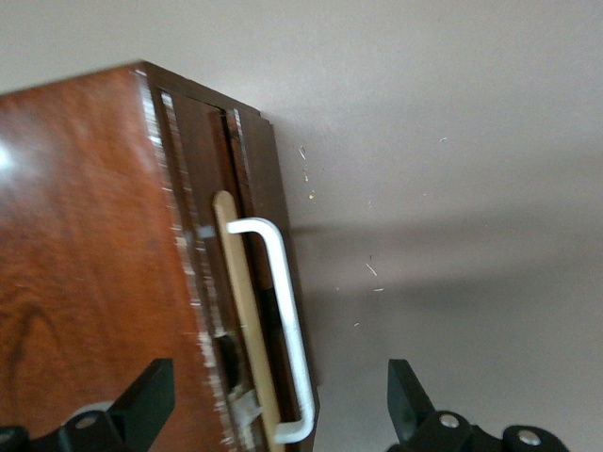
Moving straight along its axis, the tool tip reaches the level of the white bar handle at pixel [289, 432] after 8 centimetres.
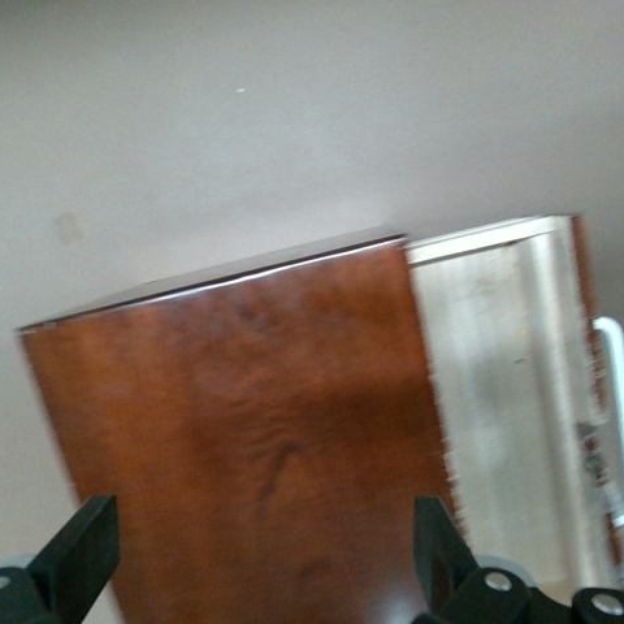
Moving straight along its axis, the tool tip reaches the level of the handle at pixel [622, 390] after 22 centimetres.
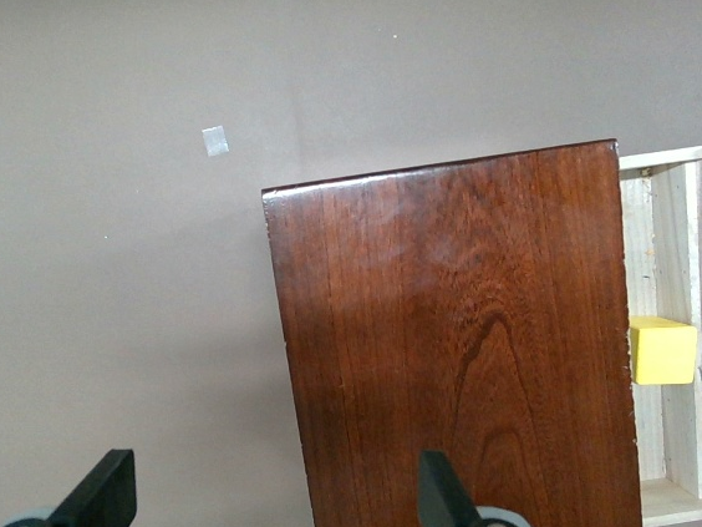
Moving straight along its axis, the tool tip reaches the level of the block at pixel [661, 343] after 24 centimetres.
